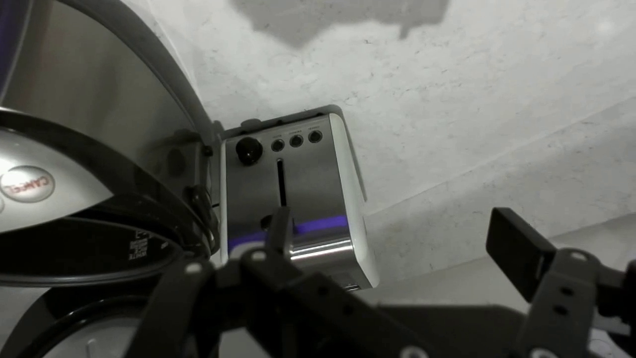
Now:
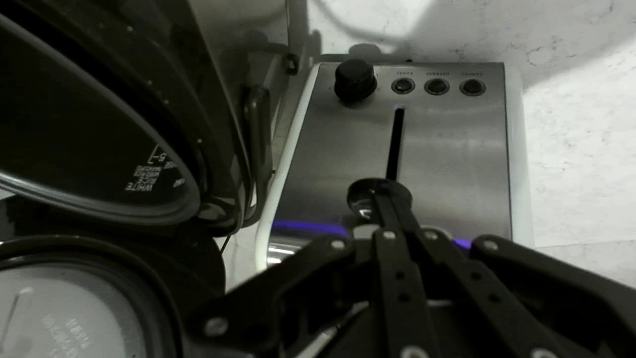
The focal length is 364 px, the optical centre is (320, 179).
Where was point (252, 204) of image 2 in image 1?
[212, 239]
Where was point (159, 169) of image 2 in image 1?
[146, 240]
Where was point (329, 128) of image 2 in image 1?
[242, 183]
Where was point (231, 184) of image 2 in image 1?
[196, 237]
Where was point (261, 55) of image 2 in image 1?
[190, 166]
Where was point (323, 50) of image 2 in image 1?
[224, 128]
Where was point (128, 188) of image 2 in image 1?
[130, 258]
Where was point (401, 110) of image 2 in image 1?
[280, 161]
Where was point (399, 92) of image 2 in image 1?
[276, 150]
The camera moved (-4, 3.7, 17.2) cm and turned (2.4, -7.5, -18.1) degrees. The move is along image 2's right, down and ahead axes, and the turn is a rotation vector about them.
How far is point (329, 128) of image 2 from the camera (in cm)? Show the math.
Same point in image 1: (242, 183)
Lens distortion: small
With the camera's turn undone = (242, 183) rotated by (-2.4, 7.5, 18.1) degrees = (290, 181)
Disparity in y = 181 - 128 = 53 px
Pixels from centre = 181 - 179 = 2 px
Depth = (focal length × move down - pixels from centre × move ahead) / disparity = (364 × 3.7 - 2 × 17.2) / 53 = (1346.8 - 34.4) / 53 = 1312.4 / 53 = 24.8 cm
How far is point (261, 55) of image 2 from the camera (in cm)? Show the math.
Same point in image 1: (190, 166)
Lens distortion: small
With the camera's turn undone = (190, 166) rotated by (-2.4, 7.5, 18.1) degrees = (249, 150)
Disparity in y = 150 - 55 = 95 px
Pixels from centre = 150 - 179 = -29 px
Depth = (focal length × move down - pixels from centre × move ahead) / disparity = (364 × 3.7 - (-29) × 17.2) / 95 = (1346.8 - (-498.8)) / 95 = 1845.6 / 95 = 19.4 cm
